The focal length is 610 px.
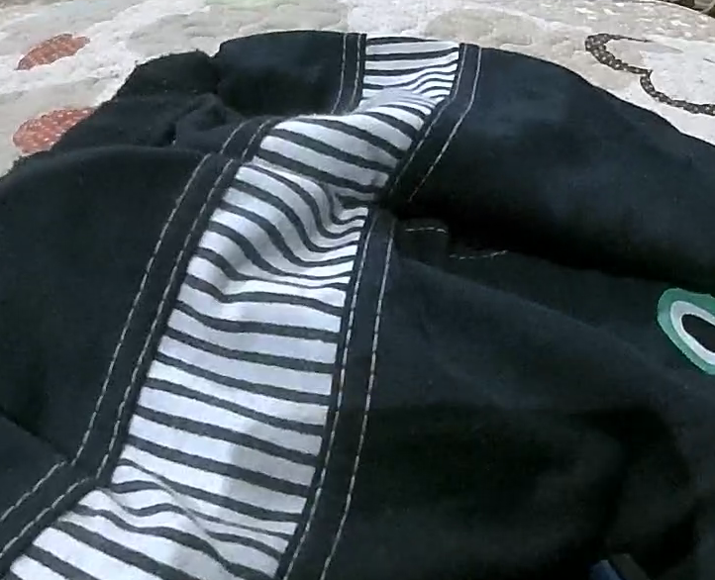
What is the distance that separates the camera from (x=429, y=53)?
195mm

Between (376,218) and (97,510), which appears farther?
(376,218)

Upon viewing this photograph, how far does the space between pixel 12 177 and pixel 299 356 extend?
0.078 m

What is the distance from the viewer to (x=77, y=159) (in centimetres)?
12.6

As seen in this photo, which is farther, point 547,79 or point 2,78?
point 2,78

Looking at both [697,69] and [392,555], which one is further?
[697,69]

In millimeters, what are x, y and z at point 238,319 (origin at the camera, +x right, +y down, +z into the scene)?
(-24, 6, 121)

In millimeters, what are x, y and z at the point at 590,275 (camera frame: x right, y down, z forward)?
(63, -5, 157)

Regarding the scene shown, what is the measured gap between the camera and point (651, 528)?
0.102m

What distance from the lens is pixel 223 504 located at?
0.100 meters

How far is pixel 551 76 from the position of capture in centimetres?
17.9

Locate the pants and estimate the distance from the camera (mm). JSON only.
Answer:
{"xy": [431, 348], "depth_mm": 121}

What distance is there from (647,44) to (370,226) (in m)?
0.322

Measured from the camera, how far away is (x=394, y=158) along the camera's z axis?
14.8 centimetres

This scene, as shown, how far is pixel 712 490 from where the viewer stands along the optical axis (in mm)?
107

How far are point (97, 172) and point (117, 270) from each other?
24 millimetres

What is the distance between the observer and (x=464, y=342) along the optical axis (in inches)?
4.89

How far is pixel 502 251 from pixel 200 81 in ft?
0.368
